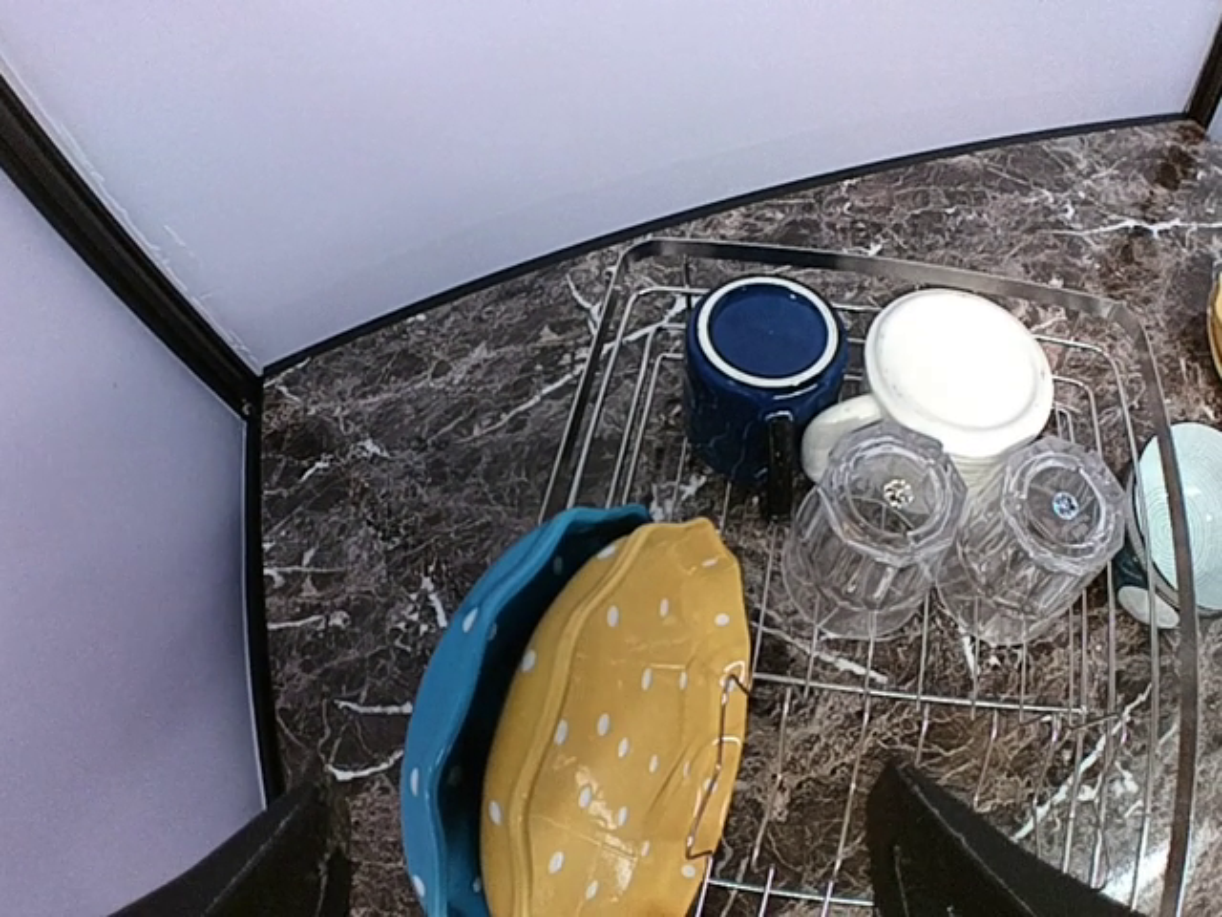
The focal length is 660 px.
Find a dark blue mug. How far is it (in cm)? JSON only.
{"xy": [766, 339], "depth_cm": 30.8}
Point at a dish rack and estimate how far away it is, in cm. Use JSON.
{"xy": [1041, 730], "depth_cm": 28.7}
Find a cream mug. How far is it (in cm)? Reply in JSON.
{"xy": [957, 371], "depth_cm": 27.9}
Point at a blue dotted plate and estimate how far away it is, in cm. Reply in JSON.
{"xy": [461, 698], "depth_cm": 16.4}
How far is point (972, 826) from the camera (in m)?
0.07
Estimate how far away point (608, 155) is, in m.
0.48
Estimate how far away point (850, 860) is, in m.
0.28
